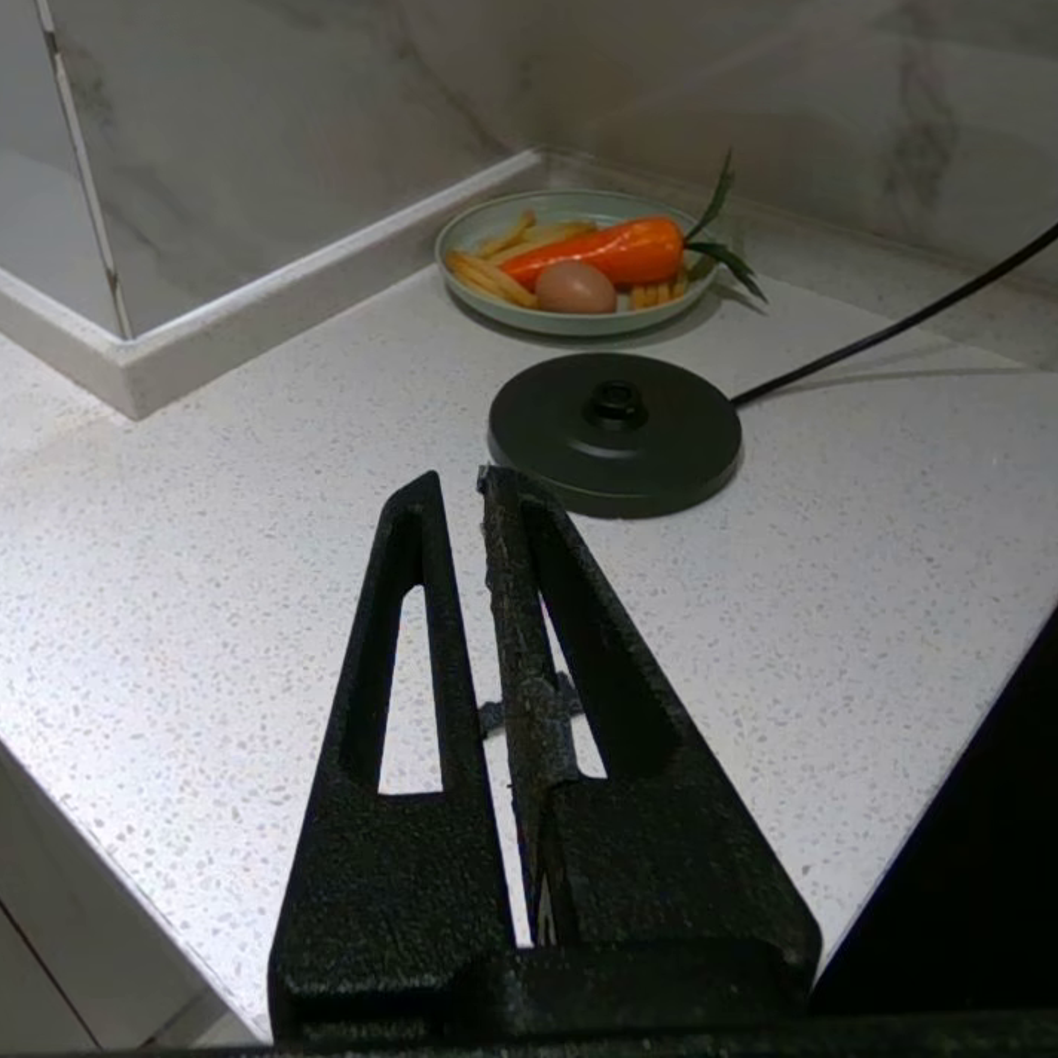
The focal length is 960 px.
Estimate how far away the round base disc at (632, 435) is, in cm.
52.4
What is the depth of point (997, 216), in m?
0.573
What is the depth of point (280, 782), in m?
0.391
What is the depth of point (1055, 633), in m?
0.423
